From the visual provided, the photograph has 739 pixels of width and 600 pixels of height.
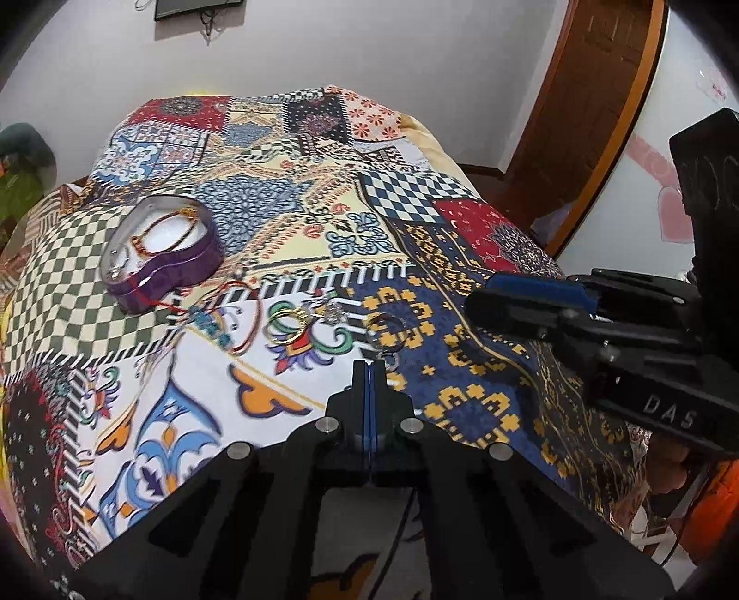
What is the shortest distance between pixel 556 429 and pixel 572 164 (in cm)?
187.7

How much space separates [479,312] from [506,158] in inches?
89.81

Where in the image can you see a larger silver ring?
(387, 327)

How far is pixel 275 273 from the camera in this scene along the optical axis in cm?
16.1

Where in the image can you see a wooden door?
(587, 106)

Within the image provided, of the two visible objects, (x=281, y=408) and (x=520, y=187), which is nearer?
(x=281, y=408)

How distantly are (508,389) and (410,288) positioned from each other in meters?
0.085

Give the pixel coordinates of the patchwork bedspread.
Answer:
(287, 203)

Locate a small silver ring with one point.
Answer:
(390, 358)

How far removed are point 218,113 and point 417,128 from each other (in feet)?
1.589

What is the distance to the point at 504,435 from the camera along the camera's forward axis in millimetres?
101

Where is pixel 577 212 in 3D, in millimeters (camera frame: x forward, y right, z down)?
(912, 863, -356)

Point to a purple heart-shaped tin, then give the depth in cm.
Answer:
[162,249], 16.1 cm

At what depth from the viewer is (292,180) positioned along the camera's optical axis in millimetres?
277

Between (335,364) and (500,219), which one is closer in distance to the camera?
(335,364)

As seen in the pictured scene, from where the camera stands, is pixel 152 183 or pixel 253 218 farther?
pixel 152 183

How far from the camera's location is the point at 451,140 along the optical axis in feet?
5.352

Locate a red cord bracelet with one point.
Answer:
[240,319]

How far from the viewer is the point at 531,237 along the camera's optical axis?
1466mm

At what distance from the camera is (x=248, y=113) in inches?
20.46

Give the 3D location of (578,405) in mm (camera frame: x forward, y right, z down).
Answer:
(145, 141, 74)

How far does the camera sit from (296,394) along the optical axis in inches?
4.56

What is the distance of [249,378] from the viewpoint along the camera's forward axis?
0.385 ft
